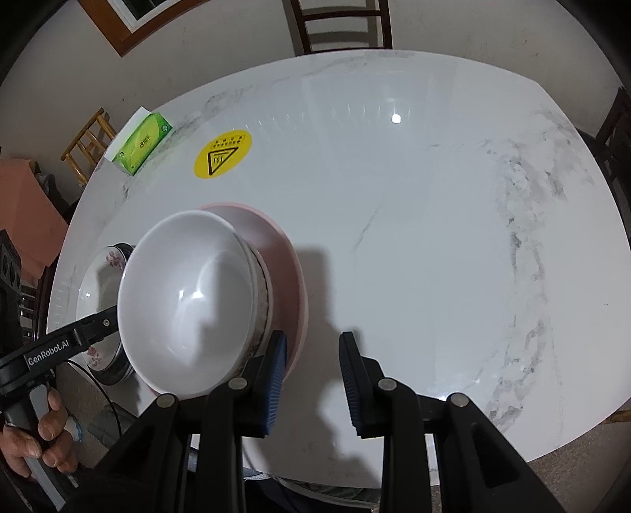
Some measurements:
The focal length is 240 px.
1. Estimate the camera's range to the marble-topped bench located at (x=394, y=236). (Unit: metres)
Around 0.209 metres.
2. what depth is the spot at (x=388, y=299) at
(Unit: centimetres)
Around 19.3 centimetres.
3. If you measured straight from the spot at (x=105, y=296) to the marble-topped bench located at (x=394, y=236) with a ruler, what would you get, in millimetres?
Around 400 millimetres.
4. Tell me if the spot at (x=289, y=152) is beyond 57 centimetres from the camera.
No.
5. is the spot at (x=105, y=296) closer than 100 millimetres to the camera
No.
